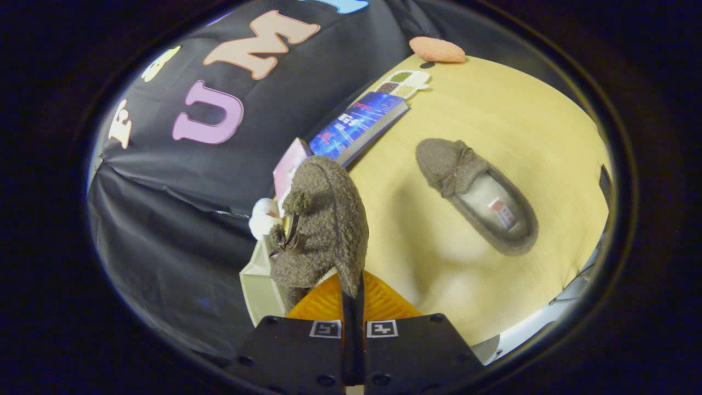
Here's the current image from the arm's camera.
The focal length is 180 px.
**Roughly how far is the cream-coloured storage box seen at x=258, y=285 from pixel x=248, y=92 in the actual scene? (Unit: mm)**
731 millimetres

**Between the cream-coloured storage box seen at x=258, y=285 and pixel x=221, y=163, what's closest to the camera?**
The cream-coloured storage box seen at x=258, y=285

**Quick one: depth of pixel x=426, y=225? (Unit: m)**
0.273 metres

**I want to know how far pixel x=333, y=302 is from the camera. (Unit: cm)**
9.4 centimetres

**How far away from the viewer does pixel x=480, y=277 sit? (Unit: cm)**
18.7 centimetres

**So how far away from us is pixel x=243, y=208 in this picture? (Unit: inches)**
33.6 inches

